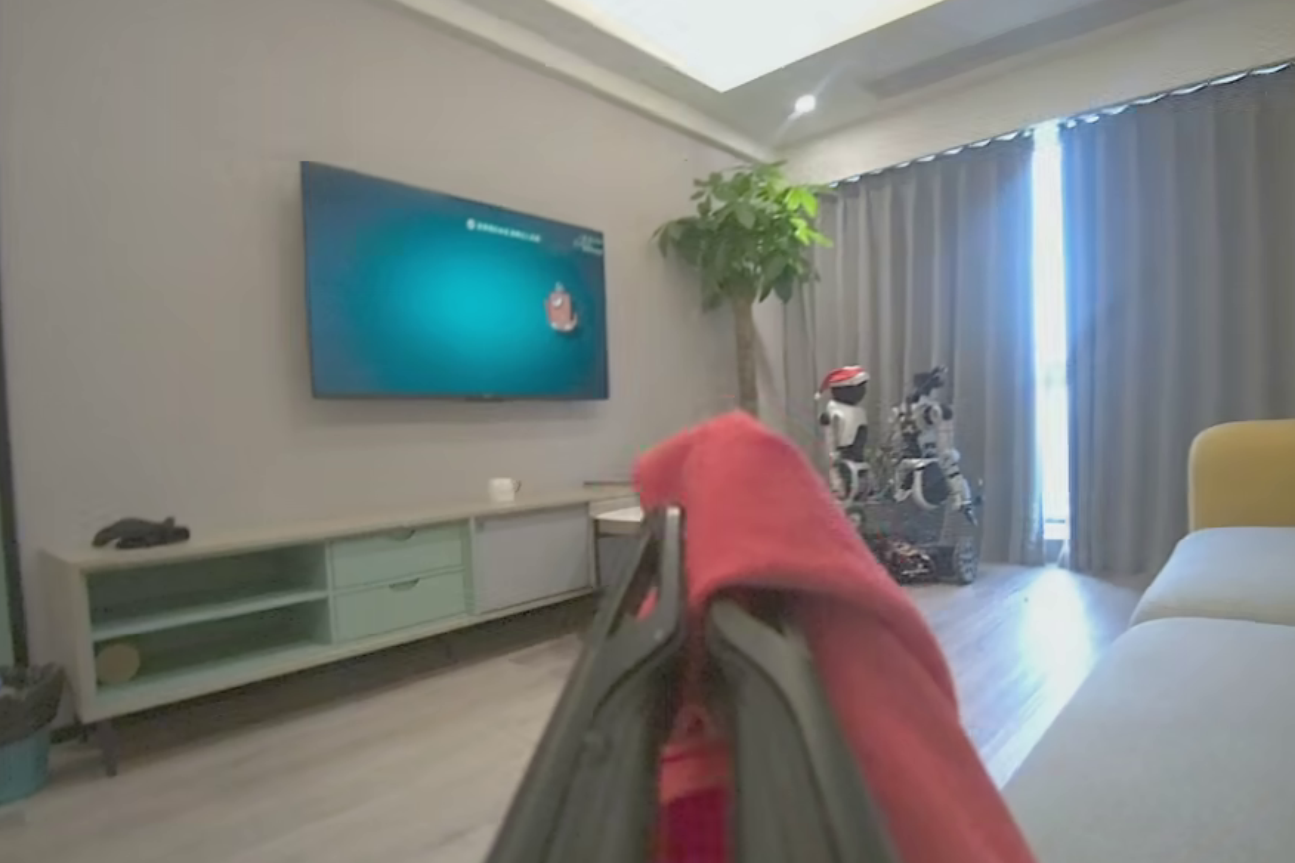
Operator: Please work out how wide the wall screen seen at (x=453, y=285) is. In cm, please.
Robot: 70.5 centimetres
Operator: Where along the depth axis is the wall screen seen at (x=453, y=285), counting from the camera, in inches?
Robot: 99.5 inches
